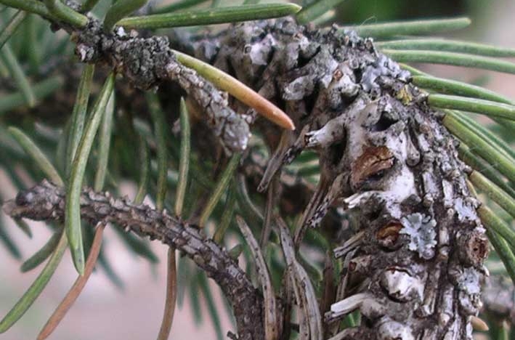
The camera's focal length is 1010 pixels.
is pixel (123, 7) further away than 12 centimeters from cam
No
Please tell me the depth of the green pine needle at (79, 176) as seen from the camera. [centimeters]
Roughly 8.5 centimeters
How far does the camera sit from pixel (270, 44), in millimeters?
Roughly 96 millimeters
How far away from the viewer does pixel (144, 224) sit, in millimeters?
Roughly 95 millimeters
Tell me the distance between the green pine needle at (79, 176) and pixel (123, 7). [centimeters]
Roughly 1.5 centimeters
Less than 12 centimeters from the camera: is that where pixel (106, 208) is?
Yes
